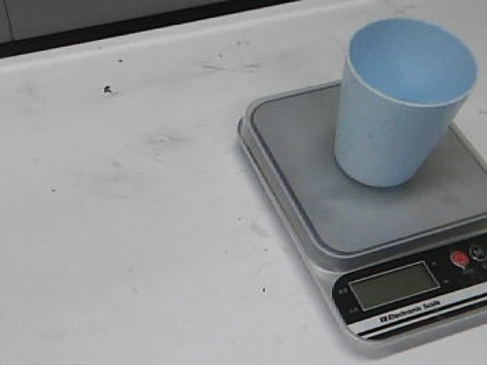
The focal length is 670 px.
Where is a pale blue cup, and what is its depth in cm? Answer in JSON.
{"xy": [408, 74], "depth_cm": 42.5}
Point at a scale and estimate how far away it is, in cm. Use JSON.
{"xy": [423, 260], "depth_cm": 42.9}
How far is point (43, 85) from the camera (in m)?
0.53
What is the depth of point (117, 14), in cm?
56.6
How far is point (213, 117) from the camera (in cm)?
52.3
